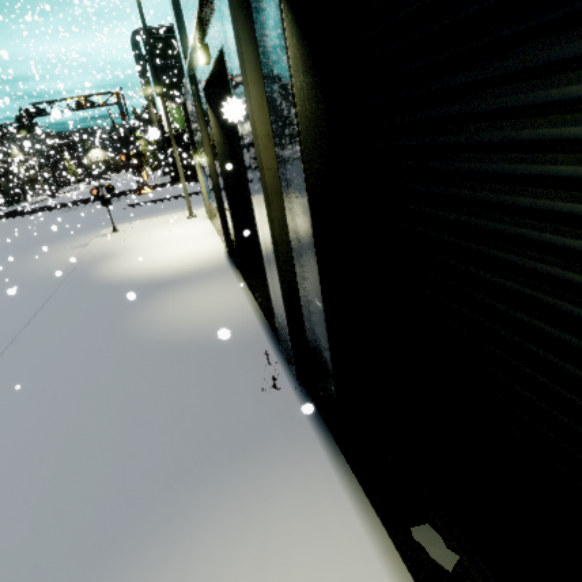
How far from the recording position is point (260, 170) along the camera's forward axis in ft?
15.9

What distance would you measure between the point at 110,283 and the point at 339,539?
10590mm

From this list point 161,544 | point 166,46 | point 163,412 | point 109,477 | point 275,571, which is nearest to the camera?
point 275,571

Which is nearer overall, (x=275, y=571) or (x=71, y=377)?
(x=275, y=571)

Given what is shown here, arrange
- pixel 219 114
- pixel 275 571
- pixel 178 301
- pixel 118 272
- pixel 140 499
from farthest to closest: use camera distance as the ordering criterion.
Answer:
pixel 118 272 > pixel 219 114 > pixel 178 301 > pixel 140 499 > pixel 275 571

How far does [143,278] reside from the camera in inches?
479

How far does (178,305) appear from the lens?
31.1 ft

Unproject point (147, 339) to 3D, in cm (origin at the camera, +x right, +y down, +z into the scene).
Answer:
(-265, 91, 796)

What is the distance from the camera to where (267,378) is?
233 inches

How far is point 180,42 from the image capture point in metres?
11.4

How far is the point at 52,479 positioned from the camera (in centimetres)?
466

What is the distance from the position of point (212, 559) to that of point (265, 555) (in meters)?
0.43

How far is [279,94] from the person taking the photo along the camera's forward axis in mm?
4091

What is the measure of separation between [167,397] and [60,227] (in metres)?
27.8

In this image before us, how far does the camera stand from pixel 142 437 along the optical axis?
5.11 metres

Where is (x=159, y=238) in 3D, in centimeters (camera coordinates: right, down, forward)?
(-532, -206, 1765)

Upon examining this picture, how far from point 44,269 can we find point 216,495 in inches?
624

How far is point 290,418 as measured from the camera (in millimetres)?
4980

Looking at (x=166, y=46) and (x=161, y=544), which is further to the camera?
(x=166, y=46)

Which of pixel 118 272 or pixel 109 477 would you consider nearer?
pixel 109 477

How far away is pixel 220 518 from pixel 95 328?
20.8 feet

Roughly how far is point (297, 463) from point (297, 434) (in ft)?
1.45

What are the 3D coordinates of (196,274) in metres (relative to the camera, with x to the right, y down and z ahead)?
(-2.54, -0.42, 11.65)
